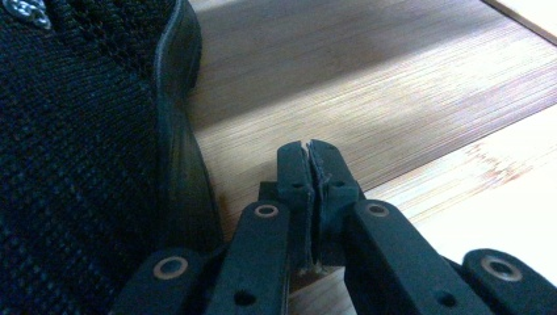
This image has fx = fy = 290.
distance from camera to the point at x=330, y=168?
3.2 in
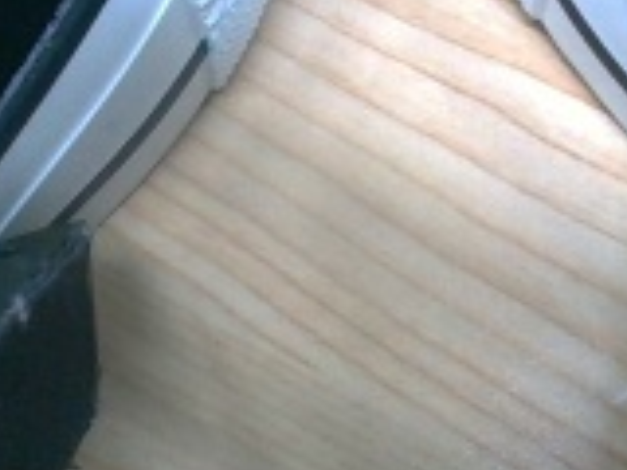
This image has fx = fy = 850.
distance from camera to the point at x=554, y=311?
4.3 in
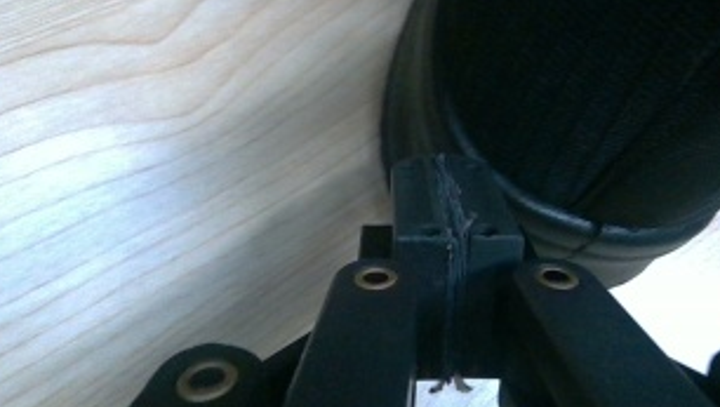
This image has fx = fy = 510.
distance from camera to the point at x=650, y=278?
5.7 in
